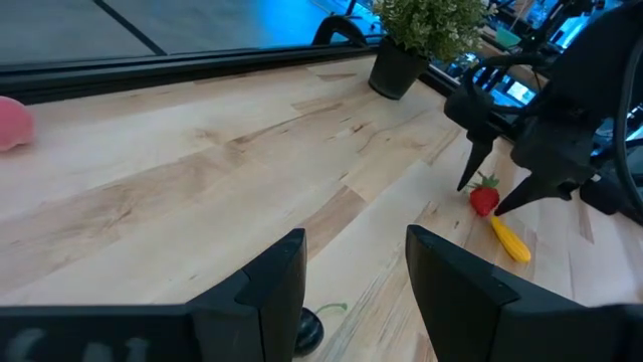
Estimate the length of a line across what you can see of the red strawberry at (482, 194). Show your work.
Actual span ≈ 3.3 cm
Opposite edges: (470, 192), (498, 198)
Span in the image = √((498 - 470)² + (198 - 192)²) = 29 px
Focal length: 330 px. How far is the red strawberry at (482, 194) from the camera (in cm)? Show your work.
Depth = focal length × actual span / span in the image = 330 × 3.3 / 29 = 37.6 cm
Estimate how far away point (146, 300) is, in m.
0.178
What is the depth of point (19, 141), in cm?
20.7
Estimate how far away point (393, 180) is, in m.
0.370
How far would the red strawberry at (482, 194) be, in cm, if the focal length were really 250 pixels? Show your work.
Depth = focal length × actual span / span in the image = 250 × 3.3 / 29 = 28.4 cm
